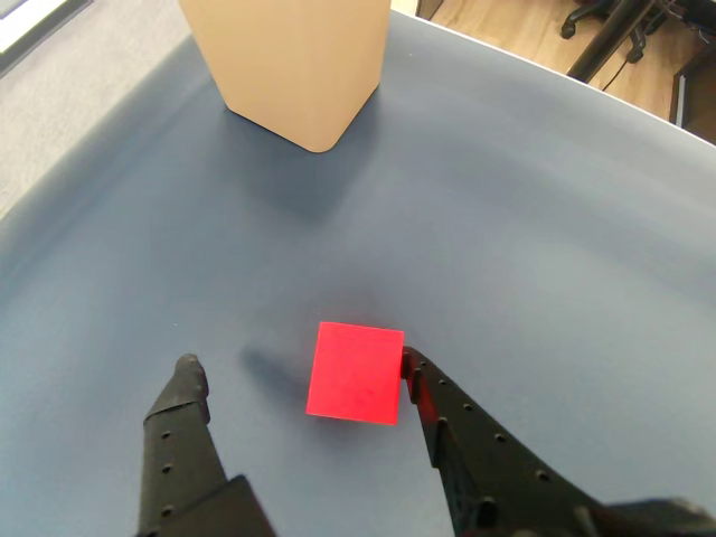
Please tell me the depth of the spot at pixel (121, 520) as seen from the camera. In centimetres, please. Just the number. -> 13
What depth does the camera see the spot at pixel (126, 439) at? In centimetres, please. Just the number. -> 14
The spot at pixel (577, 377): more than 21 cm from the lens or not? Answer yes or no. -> no
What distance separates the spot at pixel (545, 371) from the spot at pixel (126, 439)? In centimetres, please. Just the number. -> 23
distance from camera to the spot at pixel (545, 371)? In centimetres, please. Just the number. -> 15
